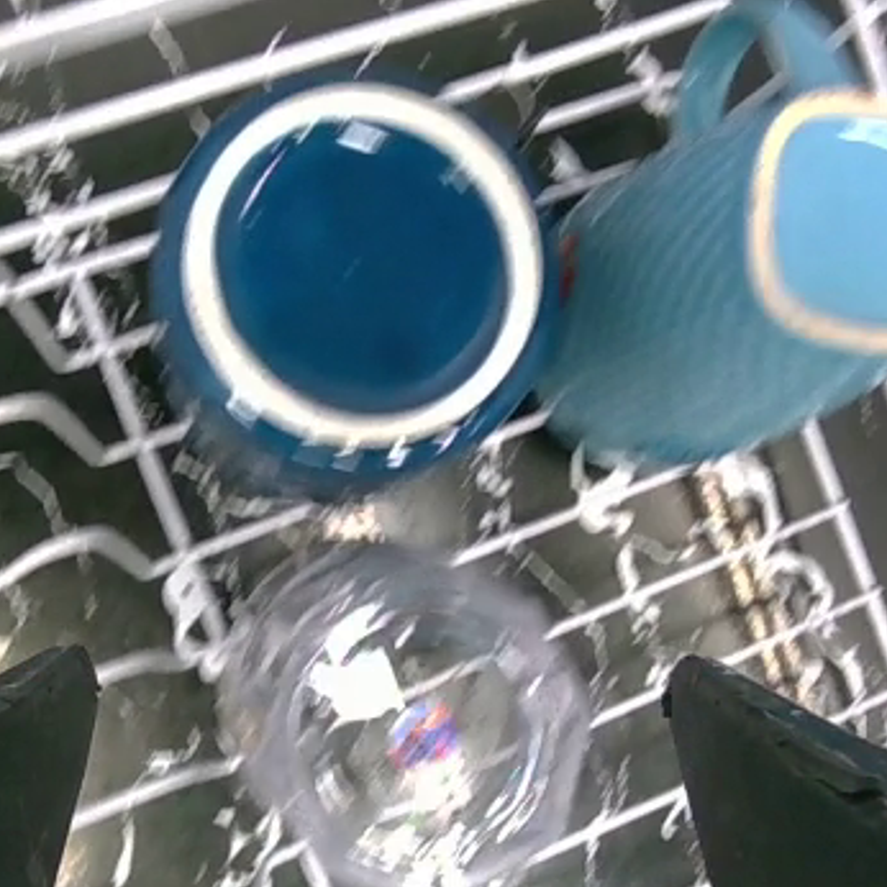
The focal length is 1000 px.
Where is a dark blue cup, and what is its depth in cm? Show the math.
Position in the image: (352, 275)
Edges: (290, 81), (405, 477)
Apparent size = √((405 − 290)² + (477 − 81)²) = 412 px
Physical size ≈ 8.1 cm
Depth = focal length × physical size ÷ apparent size = 1000 × 8.1 ÷ 412 = 19.7 cm
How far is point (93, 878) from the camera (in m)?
0.296
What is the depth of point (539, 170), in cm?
31.1
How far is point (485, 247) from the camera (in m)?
0.201
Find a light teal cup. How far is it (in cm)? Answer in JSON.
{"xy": [780, 262], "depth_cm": 19.2}
